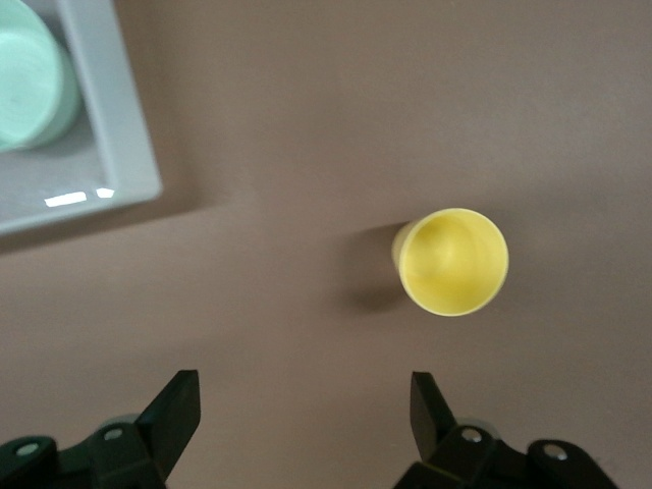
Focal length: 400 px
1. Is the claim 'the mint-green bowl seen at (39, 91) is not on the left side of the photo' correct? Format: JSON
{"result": "no"}
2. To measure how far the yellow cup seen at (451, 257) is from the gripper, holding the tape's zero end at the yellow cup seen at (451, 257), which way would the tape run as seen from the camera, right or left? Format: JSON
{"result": "left"}
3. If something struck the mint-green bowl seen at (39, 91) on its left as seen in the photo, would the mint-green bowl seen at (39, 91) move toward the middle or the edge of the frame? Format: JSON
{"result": "the middle"}
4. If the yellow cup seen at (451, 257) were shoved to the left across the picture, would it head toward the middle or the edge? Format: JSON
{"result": "the middle"}
